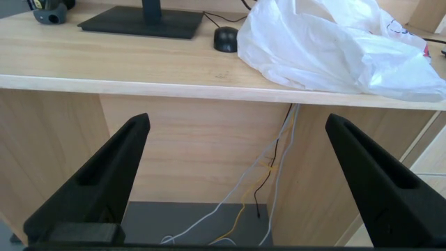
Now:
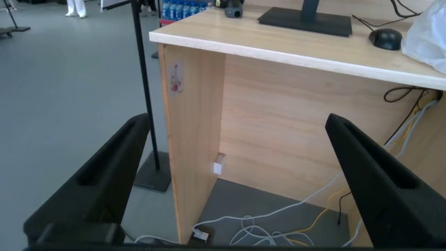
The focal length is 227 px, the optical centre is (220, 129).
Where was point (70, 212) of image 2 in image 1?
on the gripper
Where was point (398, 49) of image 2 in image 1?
[236, 51]
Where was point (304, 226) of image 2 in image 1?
[227, 230]
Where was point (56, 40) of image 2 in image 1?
out of view
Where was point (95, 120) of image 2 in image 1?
out of view
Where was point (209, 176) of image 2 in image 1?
hidden
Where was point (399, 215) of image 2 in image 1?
on the gripper
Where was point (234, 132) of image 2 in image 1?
hidden
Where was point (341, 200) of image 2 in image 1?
[256, 192]
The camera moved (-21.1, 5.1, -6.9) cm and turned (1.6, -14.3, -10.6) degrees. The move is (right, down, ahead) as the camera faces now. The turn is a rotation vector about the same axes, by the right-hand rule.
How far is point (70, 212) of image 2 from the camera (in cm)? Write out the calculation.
Match in image 1: it moves with the camera, so can't triangulate
Depth by eye ~ 6.8 cm
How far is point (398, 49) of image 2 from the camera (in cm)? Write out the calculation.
Match in image 1: (236, 51)
Lens distortion: too large to triangulate
Depth by eye ~ 45.9 cm
